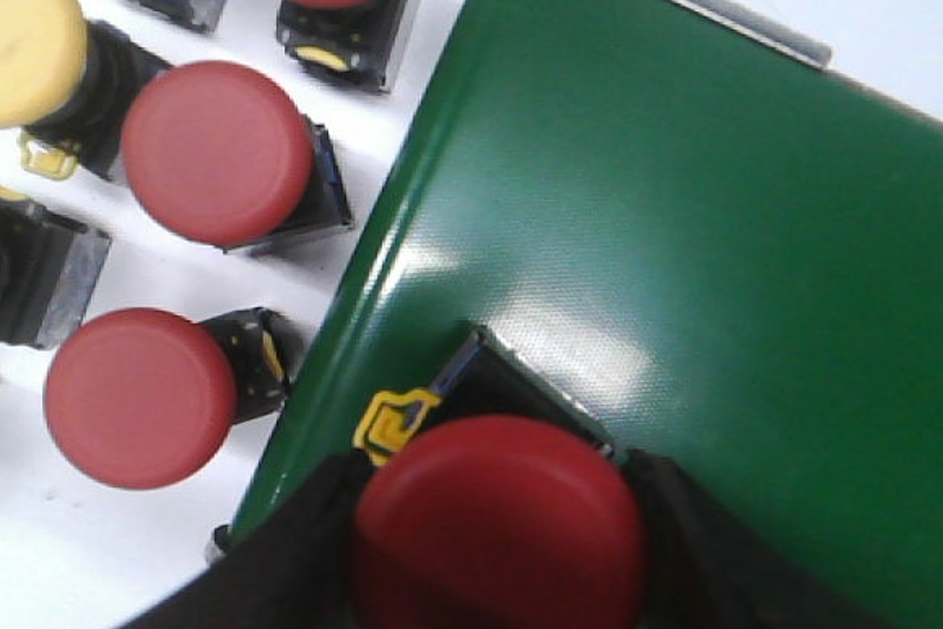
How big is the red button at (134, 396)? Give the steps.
True size: about 3.7 cm
Opposite edges: (55, 357), (221, 439)
Size in the image = sqrt((221 - 55)^2 + (439 - 357)^2) = 185 px
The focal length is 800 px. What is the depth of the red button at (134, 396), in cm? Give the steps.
Depth = focal length * true size / size in the image = 800 * 3.7 / 185 = 16.0 cm
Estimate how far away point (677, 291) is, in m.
0.177
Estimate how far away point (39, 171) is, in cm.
19.8
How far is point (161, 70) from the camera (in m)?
0.214
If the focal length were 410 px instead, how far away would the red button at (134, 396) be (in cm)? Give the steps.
Depth = focal length * true size / size in the image = 410 * 3.7 / 185 = 8.2 cm
